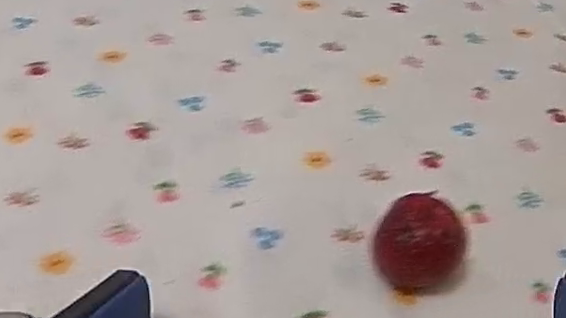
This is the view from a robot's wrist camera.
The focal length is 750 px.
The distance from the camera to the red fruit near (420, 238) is 0.182 metres.
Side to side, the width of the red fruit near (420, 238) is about 0.024 metres.
